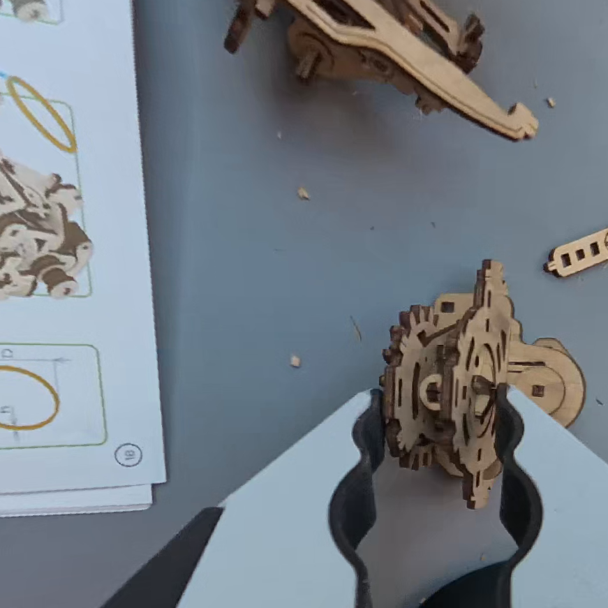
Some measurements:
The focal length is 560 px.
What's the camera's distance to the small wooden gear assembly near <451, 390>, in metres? 0.121 metres
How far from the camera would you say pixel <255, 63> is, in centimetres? 17.5 centimetres
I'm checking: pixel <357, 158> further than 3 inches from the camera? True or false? true
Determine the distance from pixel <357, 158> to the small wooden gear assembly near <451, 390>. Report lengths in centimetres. 8.3 centimetres
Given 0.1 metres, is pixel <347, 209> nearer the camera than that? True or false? false
